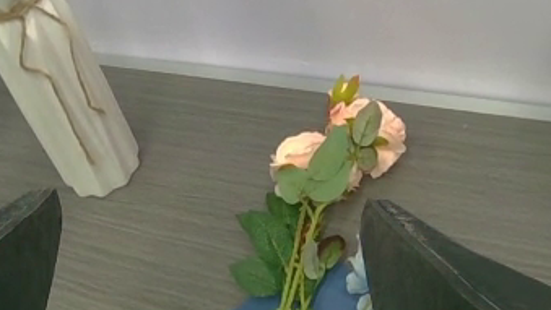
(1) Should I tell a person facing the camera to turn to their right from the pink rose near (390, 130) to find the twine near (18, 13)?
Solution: Yes
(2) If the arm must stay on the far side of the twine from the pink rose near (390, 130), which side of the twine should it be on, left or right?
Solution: Left
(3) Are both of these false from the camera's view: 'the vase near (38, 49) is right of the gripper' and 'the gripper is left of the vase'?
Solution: Yes
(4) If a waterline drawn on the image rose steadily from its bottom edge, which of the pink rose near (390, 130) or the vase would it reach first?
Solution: The pink rose
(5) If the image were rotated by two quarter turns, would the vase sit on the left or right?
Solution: Right
